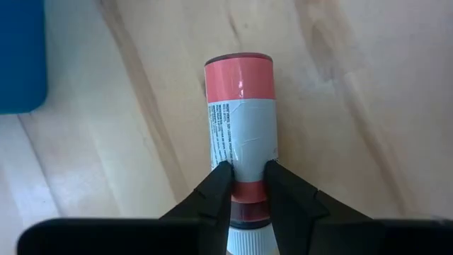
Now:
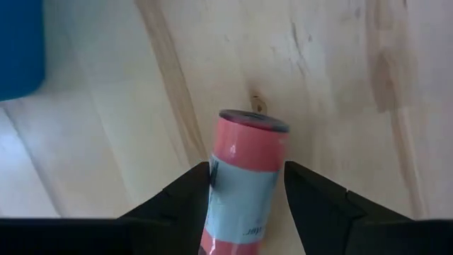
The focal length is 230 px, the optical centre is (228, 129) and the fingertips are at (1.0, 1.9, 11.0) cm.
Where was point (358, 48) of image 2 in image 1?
[291, 23]
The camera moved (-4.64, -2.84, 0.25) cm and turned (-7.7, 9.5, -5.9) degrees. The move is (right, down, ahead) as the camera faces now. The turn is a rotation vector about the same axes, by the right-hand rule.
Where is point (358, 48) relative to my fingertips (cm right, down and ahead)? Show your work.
Match in image 1: (291, 23)
Lens distortion: small
Without the rotation = (291, 23) rotated by (7.7, -9.5, 5.9) degrees = (267, -7)
Disparity in x = 267 - 358 = -91 px
Pixels from centre = 267 - 228 = 39 px
Depth = (focal length · move right - pixels from centre · move ahead) / disparity = (230 · (-4.64) - 39 · 0.25) / (-91) = (-1067.2 - 9.75) / (-91) = -1076.95 / (-91) = 11.8 cm
Right of the camera = (x - centre x) · depth / focal length = (358 - 228) · 11.8 / 230 = 6.7 cm
Down from the camera = (y - centre y) · depth / focal length = (48 - 129) · 11.8 / 230 = -4.2 cm
From the fingertips = (right, down, depth) - fingertips = (6.7, -4.2, 11.8) - (1.0, 1.9, 11.0) = (5.7, -6.1, 0.8) cm
Between the fingers? no
